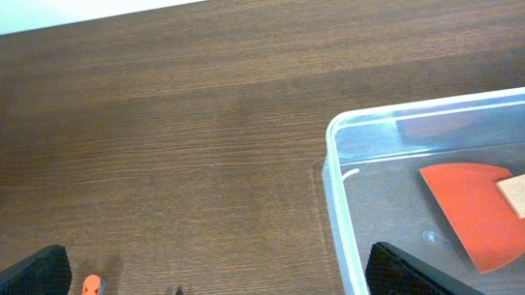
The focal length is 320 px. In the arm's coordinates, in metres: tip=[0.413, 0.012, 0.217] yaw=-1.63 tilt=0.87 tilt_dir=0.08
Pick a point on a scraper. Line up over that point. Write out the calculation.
Scraper: pixel (471, 212)
Where the gripper would land: (256, 278)
Offset right in the picture ≈ 0.201 m
Offset up in the picture ≈ 0.058 m
Picture right, in the arm's axes = (cos(yaw), sin(yaw)) = (cos(-1.63), sin(-1.63)) = (-0.059, -0.998)
Picture up, in the arm's axes = (-sin(yaw), cos(yaw)) = (0.998, -0.059)
Move = offset right × picture right + offset up × picture up = 0.201 × (-0.059, -0.998) + 0.058 × (0.998, -0.059) = (0.046, -0.204) m
Goal = tip + move = (0.413, 0.012) + (0.046, -0.204) = (0.459, -0.192) m
Length of the move = √(0.046² + (-0.204)²) = 0.209 m
Lined up before moving (within 0.02 m)? 0.209 ≥ 0.02, so no
